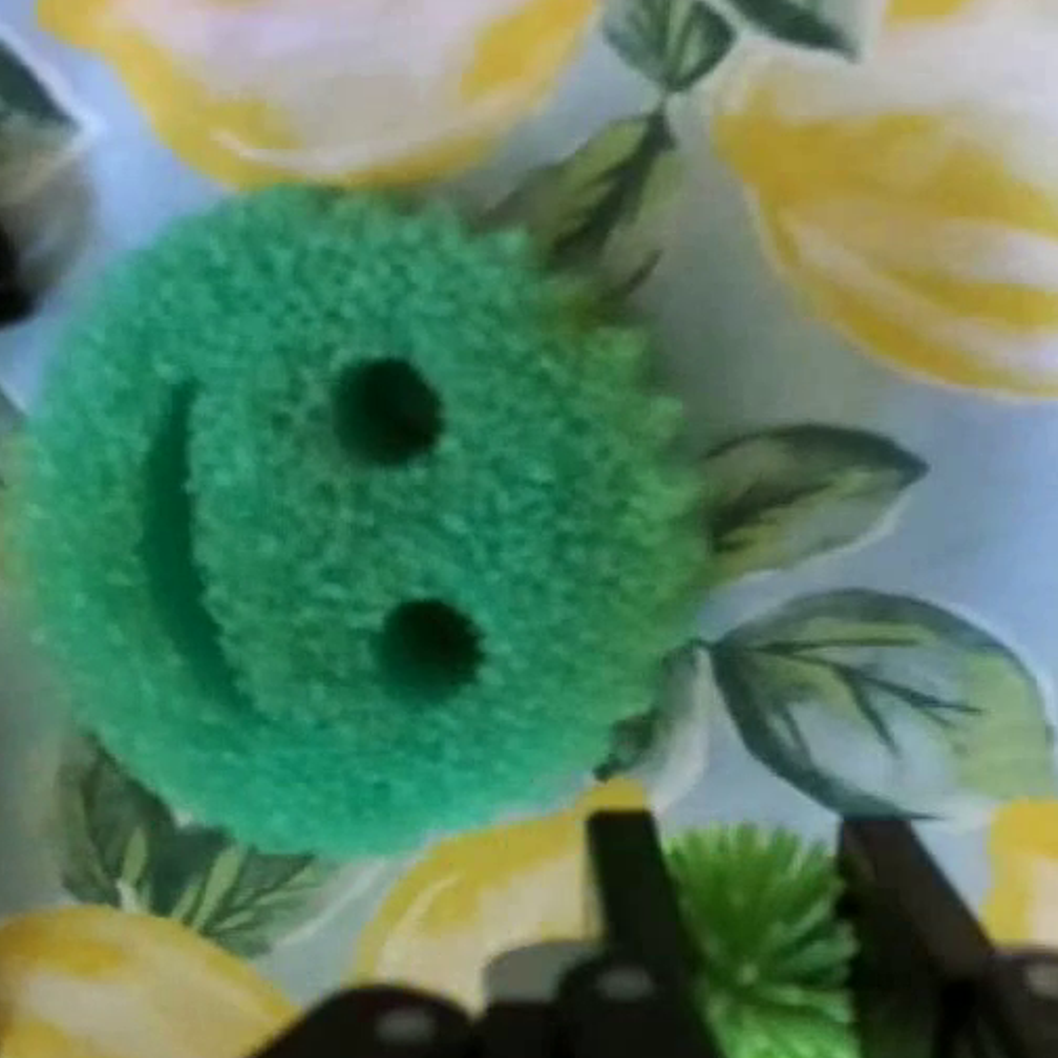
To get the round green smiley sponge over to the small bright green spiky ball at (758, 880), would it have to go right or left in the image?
right

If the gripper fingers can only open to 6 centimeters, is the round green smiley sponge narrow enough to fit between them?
nope

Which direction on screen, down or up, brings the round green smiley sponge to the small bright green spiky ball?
down

